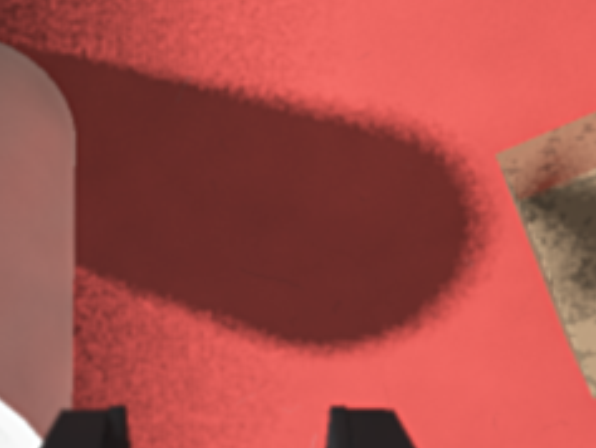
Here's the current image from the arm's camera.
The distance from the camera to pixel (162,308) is 22.7cm.
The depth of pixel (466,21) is 18.9cm.
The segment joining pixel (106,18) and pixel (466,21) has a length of 7.5cm.
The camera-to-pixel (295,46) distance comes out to 18.9cm.
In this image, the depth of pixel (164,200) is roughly 20.8cm.
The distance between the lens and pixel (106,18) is 18.1cm.
